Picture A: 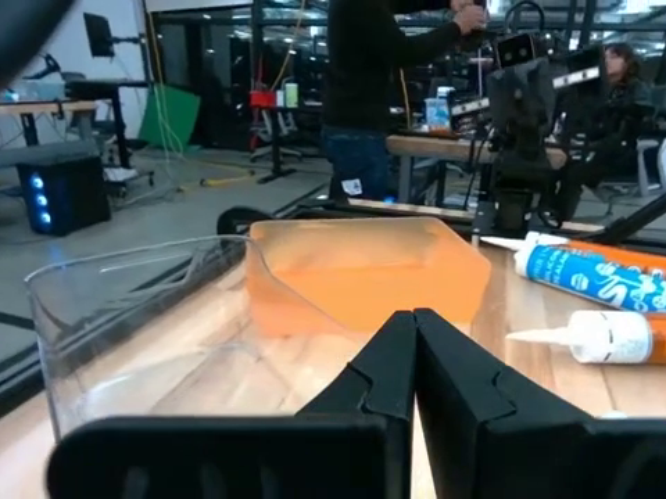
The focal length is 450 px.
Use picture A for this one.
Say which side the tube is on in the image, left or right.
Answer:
Right
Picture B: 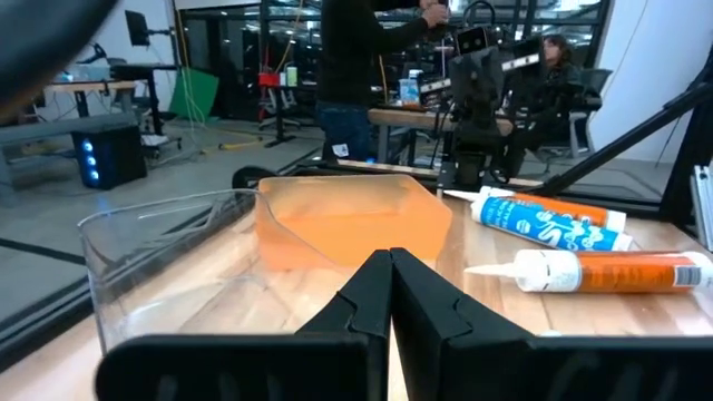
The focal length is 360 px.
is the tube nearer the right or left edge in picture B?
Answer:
Right
